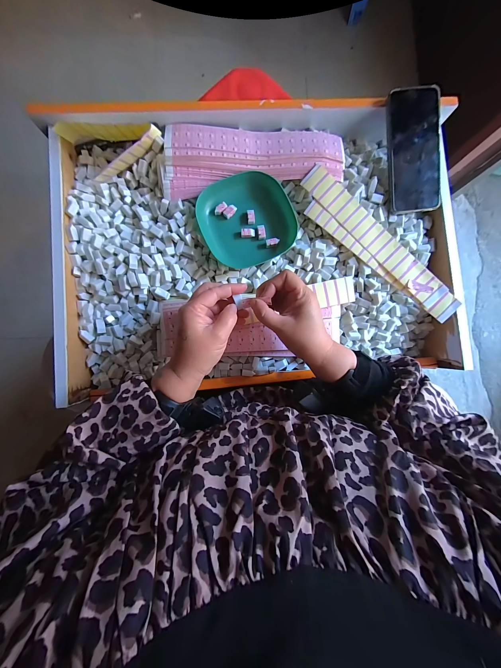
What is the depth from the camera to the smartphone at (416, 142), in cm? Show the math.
Edges: (413, 87), (413, 213)
Real size parallel to the image plane: about 18.5 cm
Size in pixels = 213 - 87 = 126 px
Focal length: about 240 px
Depth = focal length * real size / size in pixels = 240 * 18.5 / 126 = 35.2 cm
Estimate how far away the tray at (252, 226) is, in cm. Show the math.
Edges: (203, 240), (290, 201)
Real size parallel to the image plane: about 14.5 cm
Size in pixels = sqrt((290 - 203)^2 + (240 - 201)^2) = 95 px
Depth = focal length * real size / size in pixels = 240 * 14.5 / 95 = 36.6 cm
